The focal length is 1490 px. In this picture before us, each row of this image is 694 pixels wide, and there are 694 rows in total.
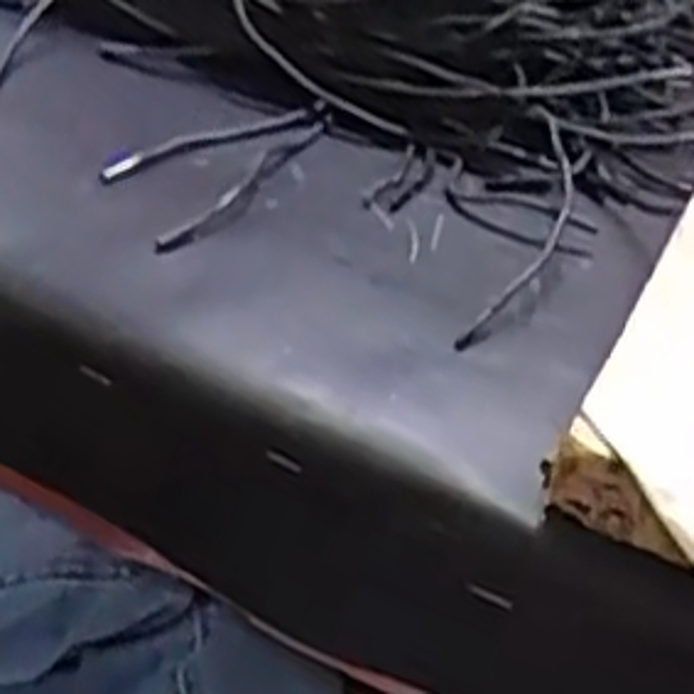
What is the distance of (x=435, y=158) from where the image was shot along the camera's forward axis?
51.0 centimetres

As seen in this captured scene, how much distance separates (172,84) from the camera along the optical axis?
541mm

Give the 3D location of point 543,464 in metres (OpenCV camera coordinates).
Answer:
(0.052, 0.031, 0.394)

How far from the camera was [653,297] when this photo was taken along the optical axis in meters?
0.426

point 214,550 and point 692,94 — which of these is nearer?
point 214,550

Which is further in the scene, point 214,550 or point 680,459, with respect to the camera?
point 214,550

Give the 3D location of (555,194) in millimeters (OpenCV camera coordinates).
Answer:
(68, -50, 488)

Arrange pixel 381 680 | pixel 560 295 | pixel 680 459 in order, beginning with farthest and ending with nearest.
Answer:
pixel 560 295 > pixel 381 680 > pixel 680 459

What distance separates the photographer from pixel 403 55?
527mm

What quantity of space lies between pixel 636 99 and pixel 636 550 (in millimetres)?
209

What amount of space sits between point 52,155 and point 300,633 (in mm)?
178

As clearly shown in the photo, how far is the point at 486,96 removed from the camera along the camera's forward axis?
51.7cm

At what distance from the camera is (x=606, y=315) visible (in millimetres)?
451

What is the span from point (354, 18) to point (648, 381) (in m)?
0.205

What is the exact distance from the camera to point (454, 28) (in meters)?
0.527

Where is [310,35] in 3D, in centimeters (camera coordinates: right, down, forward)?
(-1.3, -11.2, 53.2)

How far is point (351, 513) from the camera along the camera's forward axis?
0.397m

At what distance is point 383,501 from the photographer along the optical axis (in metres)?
0.390

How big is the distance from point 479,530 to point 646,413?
2.03 inches

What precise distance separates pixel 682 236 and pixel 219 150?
158 mm

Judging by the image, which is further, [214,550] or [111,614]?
[111,614]

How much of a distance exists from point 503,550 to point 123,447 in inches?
4.67

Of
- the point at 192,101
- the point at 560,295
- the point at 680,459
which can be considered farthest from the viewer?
the point at 192,101
